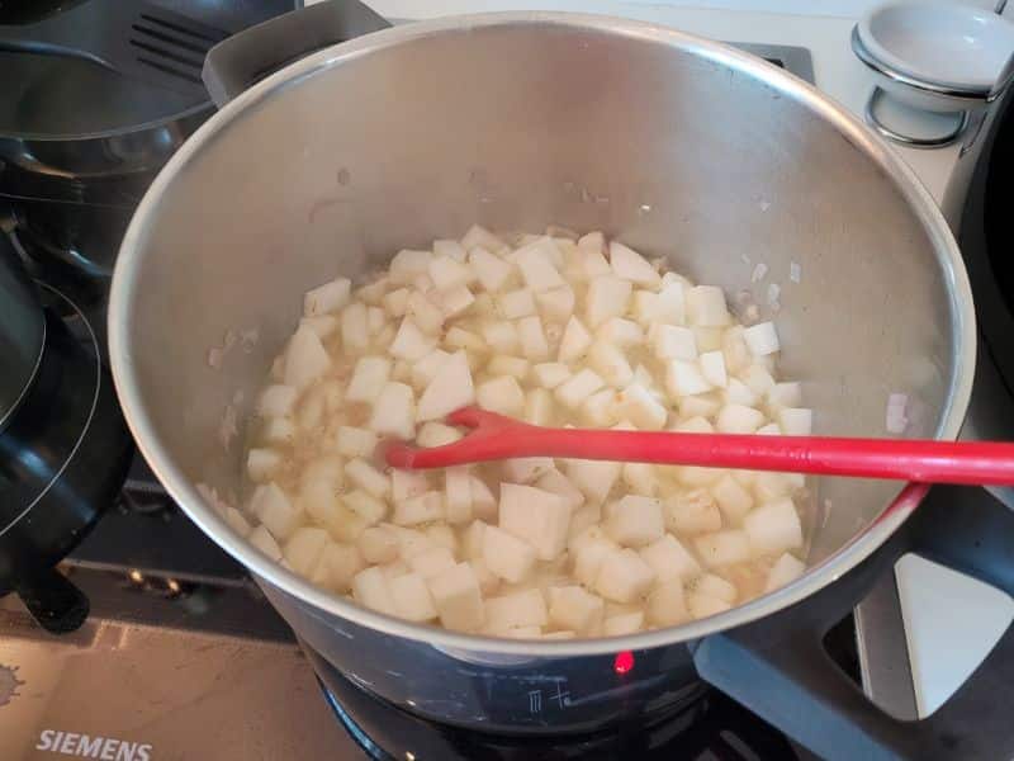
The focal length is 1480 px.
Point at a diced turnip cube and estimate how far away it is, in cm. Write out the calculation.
Location: (535, 518)
Edges: (501, 486), (565, 546)
Size in the image = √((565 - 501)² + (546 - 486)²) = 88 px
Actual size ≈ 3.0 cm
Distance from the camera = focal length × actual size / size in the image = 1480 × 3.0 / 88 = 50.5 cm
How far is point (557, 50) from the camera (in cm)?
53.6
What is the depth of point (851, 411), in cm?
53.0
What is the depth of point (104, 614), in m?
0.498
